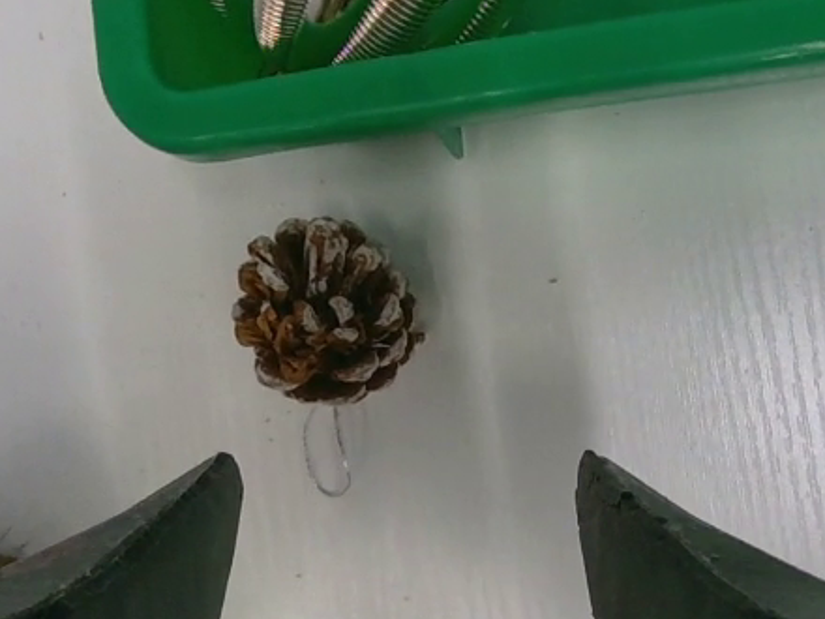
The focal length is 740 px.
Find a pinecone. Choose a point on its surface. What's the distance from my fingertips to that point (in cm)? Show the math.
Where the fingertips would meet: at (408, 474), depth ≈ 14.9 cm
Pinecone: at (325, 312), depth ≈ 16.6 cm
Forward = object depth − fingertip depth = 16.6 − 14.9 = 1.7 cm
Right of the fingertips ≈ -1.9 cm
Down from the fingertips ≈ -3.4 cm
Distance = √(forward² + right² + down²) = √(1.7² + (-1.9)² + (-3.4)²) = 4.2 cm
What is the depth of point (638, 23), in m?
0.121
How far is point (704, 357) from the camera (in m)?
0.181
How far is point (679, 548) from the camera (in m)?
0.097
